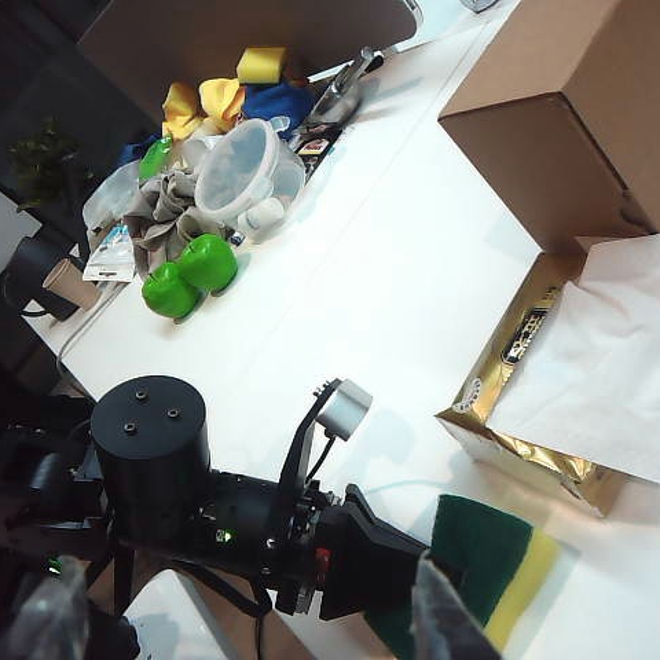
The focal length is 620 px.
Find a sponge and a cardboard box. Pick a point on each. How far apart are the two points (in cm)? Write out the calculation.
Sponge: pixel (259, 68), depth ≈ 106.3 cm
Cardboard box: pixel (598, 110), depth ≈ 29.8 cm
Offset in the image plane ≈ 40.6 cm
Depth offset = 106.3 − 29.8 = 76.5 cm
Distance = √(offset in the image plane² + depth offset²) = √(40.6² + 76.5²) = 86.6 cm
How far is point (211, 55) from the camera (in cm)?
124.6
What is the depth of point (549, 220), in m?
0.381
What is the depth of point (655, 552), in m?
0.311
